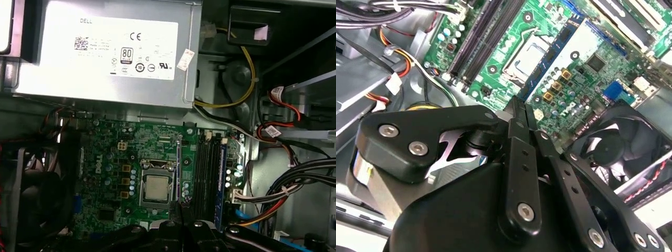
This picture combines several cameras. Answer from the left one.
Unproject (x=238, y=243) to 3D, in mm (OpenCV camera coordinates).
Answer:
(33, 54, 96)

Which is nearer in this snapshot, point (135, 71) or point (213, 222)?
point (135, 71)

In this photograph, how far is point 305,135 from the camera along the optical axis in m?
0.182

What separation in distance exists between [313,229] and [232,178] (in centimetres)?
15.7

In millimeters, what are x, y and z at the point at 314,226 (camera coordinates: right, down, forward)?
(220, 148, 309)

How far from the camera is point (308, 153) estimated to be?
0.246 metres

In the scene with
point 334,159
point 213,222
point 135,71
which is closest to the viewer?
point 135,71

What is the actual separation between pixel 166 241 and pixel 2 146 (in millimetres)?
142

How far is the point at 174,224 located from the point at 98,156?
0.210 meters

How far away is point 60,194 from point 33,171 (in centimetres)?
4.7

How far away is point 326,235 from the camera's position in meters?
0.309

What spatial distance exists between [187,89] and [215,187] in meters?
0.180

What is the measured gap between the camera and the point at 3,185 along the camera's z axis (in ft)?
0.480

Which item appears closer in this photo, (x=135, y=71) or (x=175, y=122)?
(x=135, y=71)

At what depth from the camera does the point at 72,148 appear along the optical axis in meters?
0.232

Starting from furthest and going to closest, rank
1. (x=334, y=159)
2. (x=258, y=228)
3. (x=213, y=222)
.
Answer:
1. (x=213, y=222)
2. (x=258, y=228)
3. (x=334, y=159)

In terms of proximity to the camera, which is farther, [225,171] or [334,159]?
[225,171]

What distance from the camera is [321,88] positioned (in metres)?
0.204

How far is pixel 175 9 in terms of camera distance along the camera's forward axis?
0.495 feet

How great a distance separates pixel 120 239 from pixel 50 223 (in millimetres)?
153

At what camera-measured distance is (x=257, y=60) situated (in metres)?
0.295

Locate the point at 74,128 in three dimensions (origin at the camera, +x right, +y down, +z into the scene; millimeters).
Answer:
(-119, -1, 263)

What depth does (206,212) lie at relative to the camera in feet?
0.939
